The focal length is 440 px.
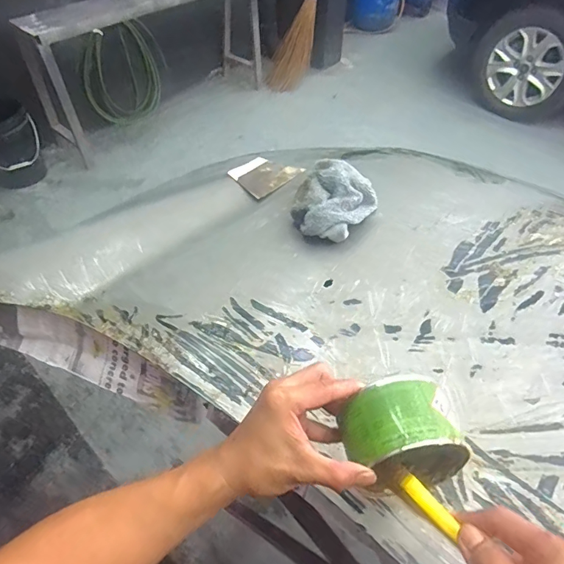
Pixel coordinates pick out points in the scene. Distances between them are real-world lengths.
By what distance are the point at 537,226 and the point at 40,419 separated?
1.554m

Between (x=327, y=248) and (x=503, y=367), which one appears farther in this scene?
(x=327, y=248)

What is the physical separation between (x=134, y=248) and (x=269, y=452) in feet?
1.532

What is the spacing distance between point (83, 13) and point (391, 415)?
237.8cm

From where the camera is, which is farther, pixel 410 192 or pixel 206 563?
pixel 206 563

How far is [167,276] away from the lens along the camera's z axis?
669mm

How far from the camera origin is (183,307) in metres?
0.628

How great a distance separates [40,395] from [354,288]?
1353 mm

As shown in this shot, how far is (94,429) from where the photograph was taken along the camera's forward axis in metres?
1.464

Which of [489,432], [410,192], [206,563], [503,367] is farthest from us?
[206,563]

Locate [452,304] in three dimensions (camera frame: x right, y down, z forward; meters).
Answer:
(0.239, 0.031, 0.608)

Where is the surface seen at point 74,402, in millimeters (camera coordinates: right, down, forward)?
(-730, 423, 1534)

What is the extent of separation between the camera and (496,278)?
0.637 m

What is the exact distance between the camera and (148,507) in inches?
13.61

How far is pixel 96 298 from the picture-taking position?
0.647 metres

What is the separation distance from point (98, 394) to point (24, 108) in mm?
1423

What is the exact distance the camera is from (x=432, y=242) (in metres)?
0.690

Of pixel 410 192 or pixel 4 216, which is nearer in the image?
pixel 410 192

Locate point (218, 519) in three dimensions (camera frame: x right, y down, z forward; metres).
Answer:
(-0.181, 0.680, 1.248)

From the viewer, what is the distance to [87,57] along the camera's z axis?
2396 millimetres

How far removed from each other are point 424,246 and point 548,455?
0.328m

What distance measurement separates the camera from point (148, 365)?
2.018ft

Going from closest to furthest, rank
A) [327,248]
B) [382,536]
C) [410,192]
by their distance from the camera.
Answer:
[382,536]
[327,248]
[410,192]
